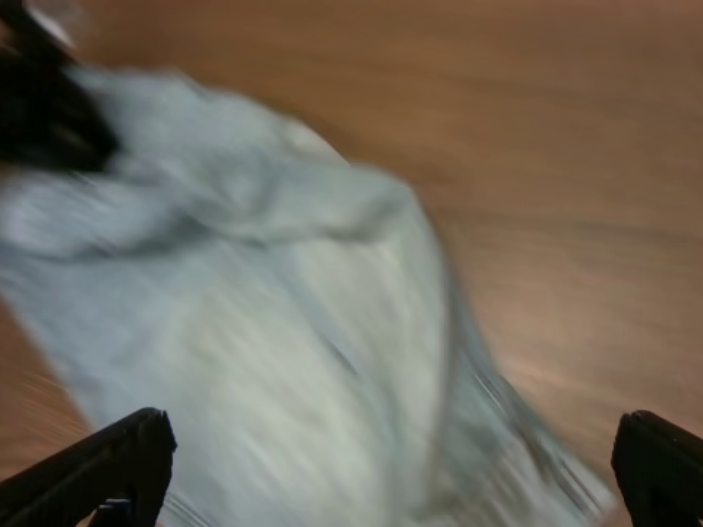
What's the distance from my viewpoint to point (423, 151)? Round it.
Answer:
about 36 cm
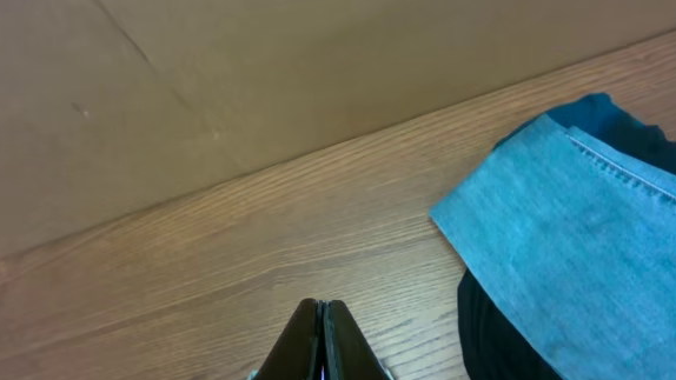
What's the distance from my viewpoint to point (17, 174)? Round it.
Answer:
about 46 cm
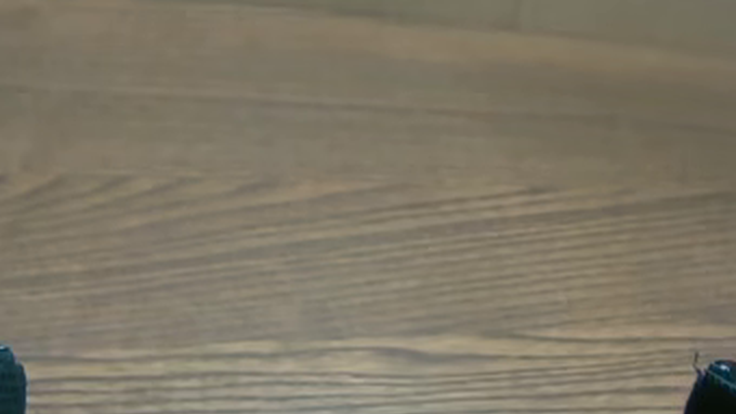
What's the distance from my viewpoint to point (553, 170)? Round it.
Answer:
about 49 cm
